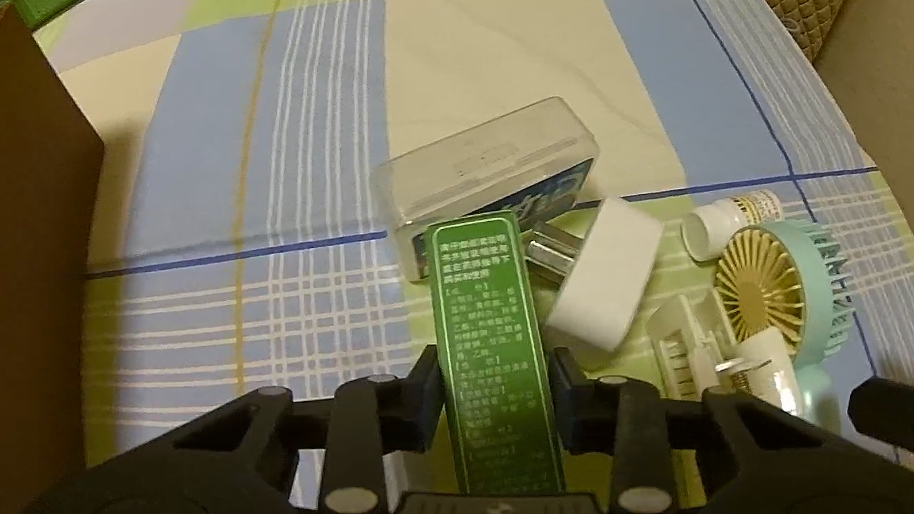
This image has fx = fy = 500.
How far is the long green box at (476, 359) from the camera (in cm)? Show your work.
Real size ≈ 2.8 cm
Opposite edges: (440, 365), (543, 349)
Size in pixels = √((543 − 440)² + (365 − 349)²) = 104 px
Depth = focal length × real size ÷ size in pixels = 500 × 2.8 ÷ 104 = 13.5 cm
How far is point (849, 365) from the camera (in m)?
0.20
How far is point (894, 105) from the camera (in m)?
0.63
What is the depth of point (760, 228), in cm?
17.9
